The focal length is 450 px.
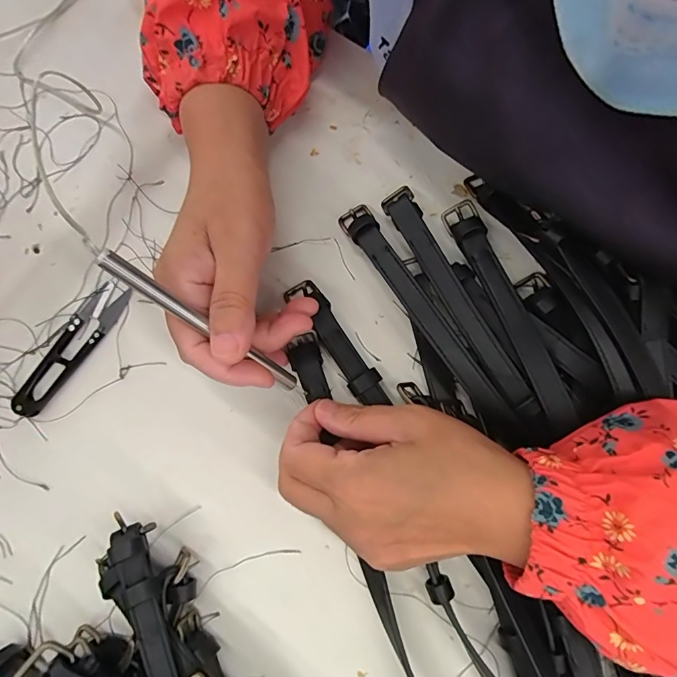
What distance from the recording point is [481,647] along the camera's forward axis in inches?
10.26

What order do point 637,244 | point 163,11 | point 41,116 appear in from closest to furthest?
point 637,244
point 163,11
point 41,116

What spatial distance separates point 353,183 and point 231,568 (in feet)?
0.858

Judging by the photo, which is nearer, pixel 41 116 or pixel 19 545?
pixel 19 545

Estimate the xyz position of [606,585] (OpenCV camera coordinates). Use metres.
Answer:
(0.117, 0.108, 0.195)

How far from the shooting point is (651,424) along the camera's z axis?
0.217 meters

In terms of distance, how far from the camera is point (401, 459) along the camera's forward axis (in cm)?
21.5

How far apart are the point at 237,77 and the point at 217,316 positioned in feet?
0.461

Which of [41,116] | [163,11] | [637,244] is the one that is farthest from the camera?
[41,116]

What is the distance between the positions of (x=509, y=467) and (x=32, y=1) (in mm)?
484

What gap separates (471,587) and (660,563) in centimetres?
11.6

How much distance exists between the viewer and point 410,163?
1.020 ft

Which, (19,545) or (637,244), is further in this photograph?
(19,545)

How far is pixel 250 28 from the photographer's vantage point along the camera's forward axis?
0.829 feet

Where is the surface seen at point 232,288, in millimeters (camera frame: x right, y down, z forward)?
(-52, -25, 219)

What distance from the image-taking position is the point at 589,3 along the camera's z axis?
89 millimetres

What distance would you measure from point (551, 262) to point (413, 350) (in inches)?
3.79

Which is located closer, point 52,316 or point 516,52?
point 516,52

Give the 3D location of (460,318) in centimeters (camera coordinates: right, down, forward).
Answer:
(7.4, -1.2, 27.2)

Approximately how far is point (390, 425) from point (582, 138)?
162 mm

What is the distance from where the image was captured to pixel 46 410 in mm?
283

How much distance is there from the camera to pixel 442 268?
278 millimetres

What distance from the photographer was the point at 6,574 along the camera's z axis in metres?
0.271
